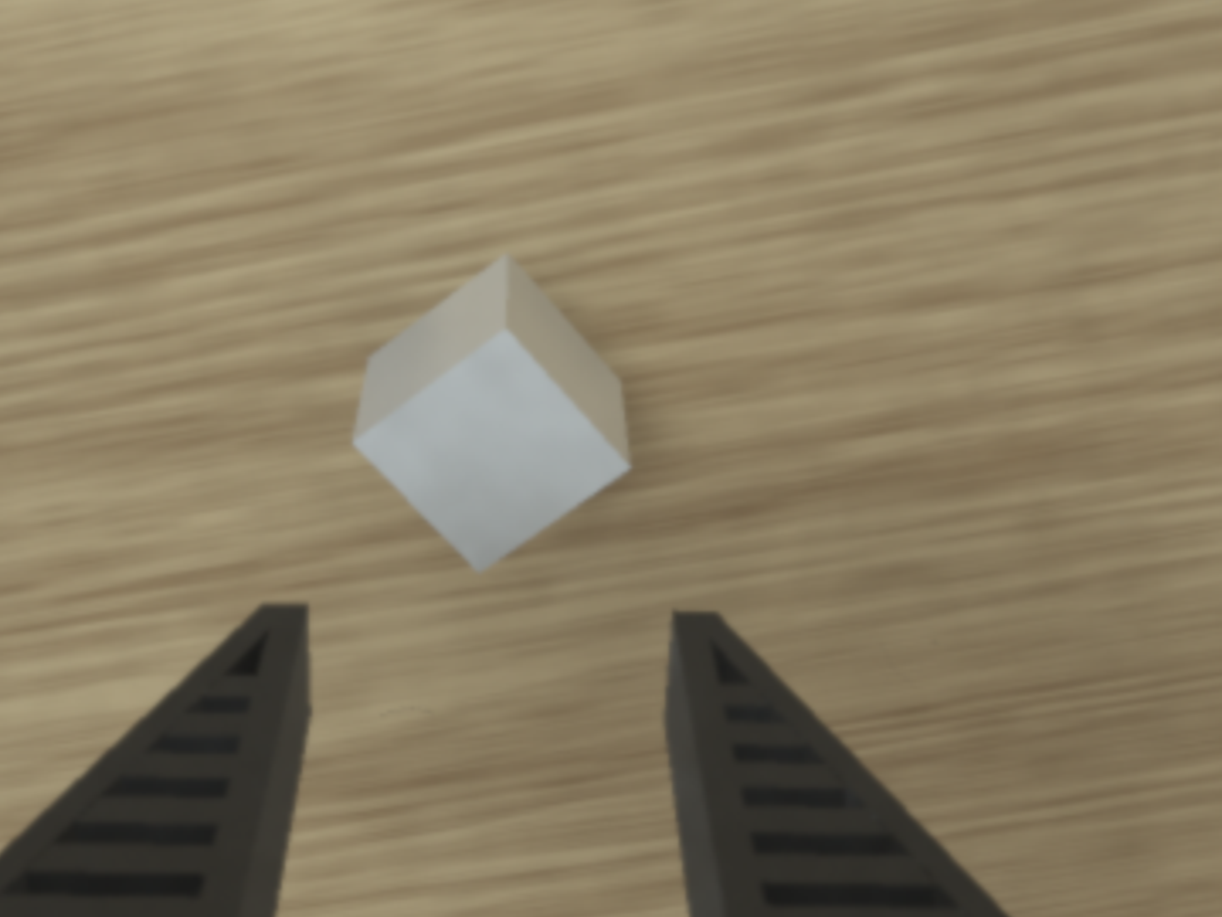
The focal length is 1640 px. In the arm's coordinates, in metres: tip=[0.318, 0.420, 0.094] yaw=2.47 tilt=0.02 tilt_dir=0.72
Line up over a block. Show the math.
Block: at (493, 416)
Going straight down, the gripper lands at: (497, 408)
Offset right in the image ≈ -0.001 m
Offset up in the image ≈ -0.001 m
Image right, in the arm's axes = (cos(yaw), sin(yaw)) = (cos(2.47), sin(2.47)) = (-0.783, 0.622)
Image up, in the arm's axes = (-sin(yaw), cos(yaw)) = (-0.622, -0.783)
Move = offset right × image right + offset up × image up = -0.001 × (-0.783, 0.622) + (-0.001) × (-0.622, -0.783) = (0.001, 0.000) m
Goal = tip + move = (0.318, 0.420) + (0.001, 0.000) = (0.319, 0.420) m
Length of the move = √(0.001² + 0.000²) = 0.001 m
Lined up before moving (within 0.02 m)? 0.001 < 0.02, so yes
